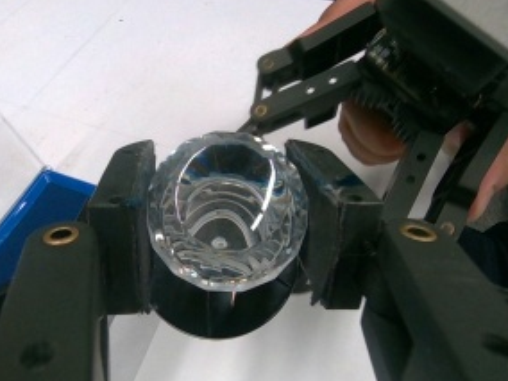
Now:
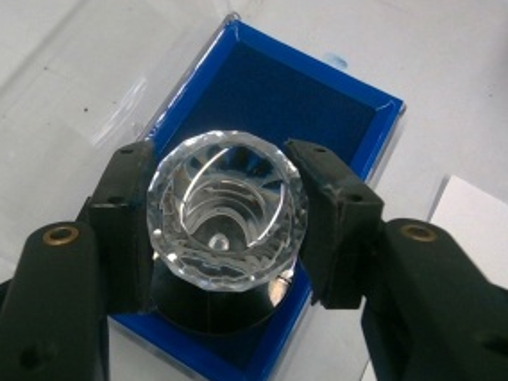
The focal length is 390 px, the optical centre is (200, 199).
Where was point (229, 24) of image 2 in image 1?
[43, 172]
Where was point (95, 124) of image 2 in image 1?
out of view
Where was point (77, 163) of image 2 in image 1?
out of view
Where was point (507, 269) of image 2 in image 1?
hidden
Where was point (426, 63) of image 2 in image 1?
hidden
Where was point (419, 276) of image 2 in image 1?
on the gripper
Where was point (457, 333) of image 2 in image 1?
on the gripper
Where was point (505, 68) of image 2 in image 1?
hidden
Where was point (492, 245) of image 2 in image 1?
hidden
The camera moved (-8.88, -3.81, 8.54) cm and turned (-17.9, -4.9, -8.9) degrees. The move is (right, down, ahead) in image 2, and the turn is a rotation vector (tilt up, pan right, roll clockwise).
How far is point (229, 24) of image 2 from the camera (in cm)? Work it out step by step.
In image 1: (43, 172)
Lens distortion: small
Corrected for the turn = (43, 172) rotated by (17.9, 4.9, 8.9) degrees = (86, 22)
Shift in x = 86 − 229 = -143 px
Pixels from centre = 86 − 200 = -114 px
Depth = (focal length × move right − pixels from centre × move ahead) ÷ shift = (390 × (-8.88) − (-114) × 8.54) ÷ (-143) = (-3463.2 − (-973.56)) ÷ (-143) = -2489.64 ÷ (-143) = 17.4 cm
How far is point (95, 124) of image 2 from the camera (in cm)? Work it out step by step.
In image 1: out of view, so can't triangulate
Depth by eye ≈ 17.2 cm
